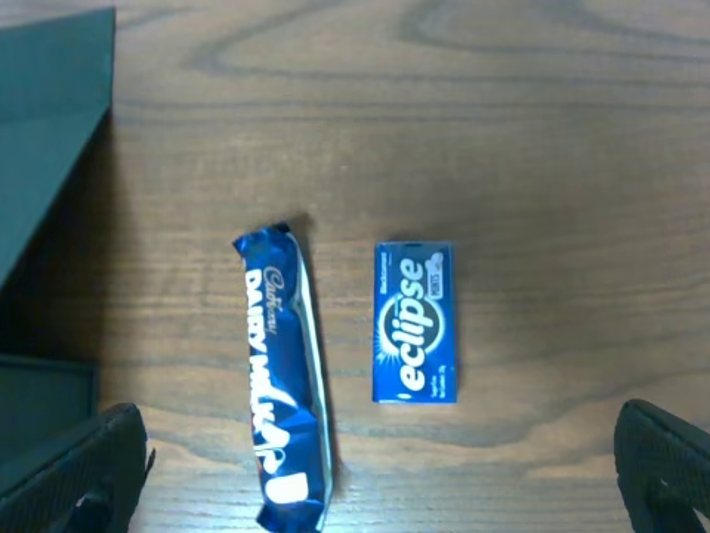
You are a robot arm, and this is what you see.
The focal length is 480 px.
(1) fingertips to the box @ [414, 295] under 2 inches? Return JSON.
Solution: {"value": false}
